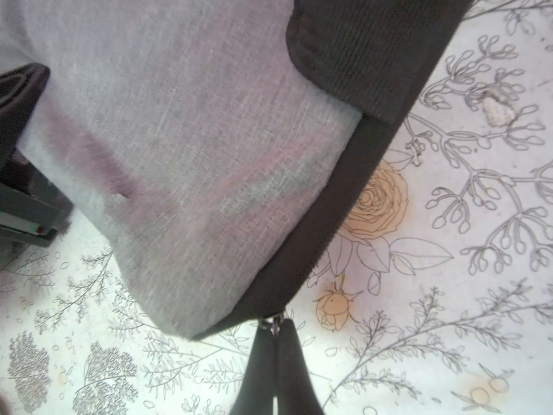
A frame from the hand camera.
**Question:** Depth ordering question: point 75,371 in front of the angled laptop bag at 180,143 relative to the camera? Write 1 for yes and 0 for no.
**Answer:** 0

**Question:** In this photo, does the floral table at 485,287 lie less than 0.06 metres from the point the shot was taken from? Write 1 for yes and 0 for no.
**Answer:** 0

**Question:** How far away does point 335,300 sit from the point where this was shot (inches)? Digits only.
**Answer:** 4.9

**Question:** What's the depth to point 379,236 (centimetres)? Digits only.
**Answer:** 11.9

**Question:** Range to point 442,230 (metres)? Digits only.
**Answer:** 0.111

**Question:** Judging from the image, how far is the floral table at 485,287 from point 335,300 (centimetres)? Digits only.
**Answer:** 6.7

